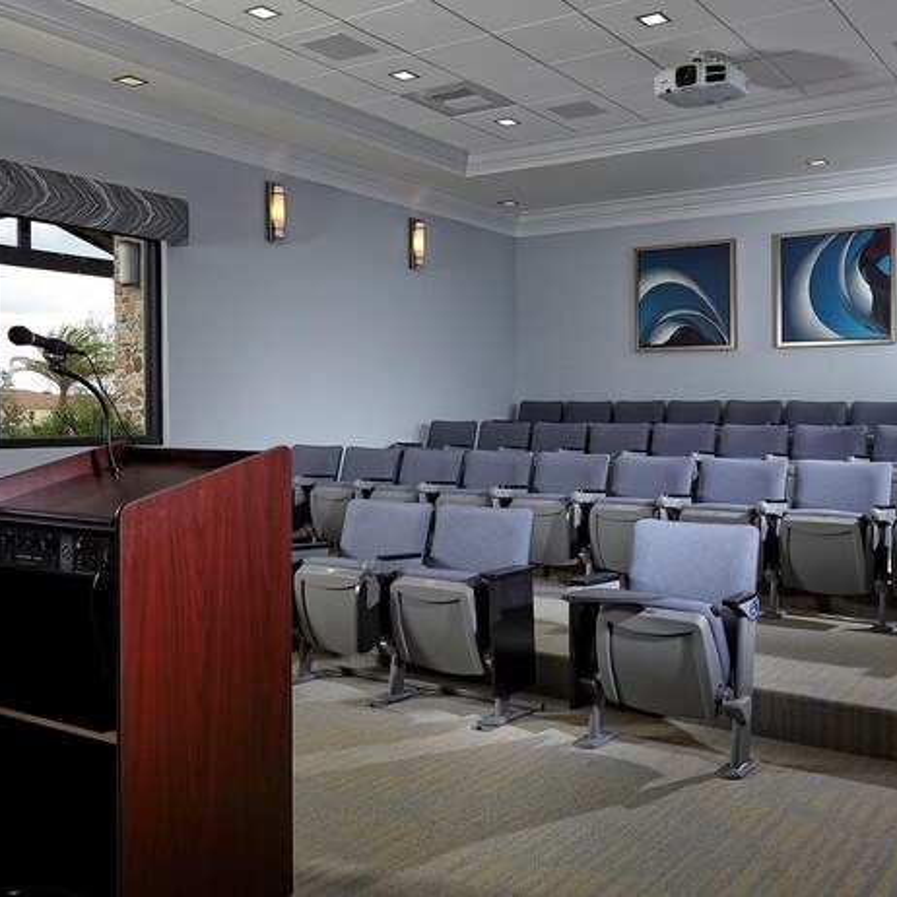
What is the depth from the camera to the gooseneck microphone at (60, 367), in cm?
223.6
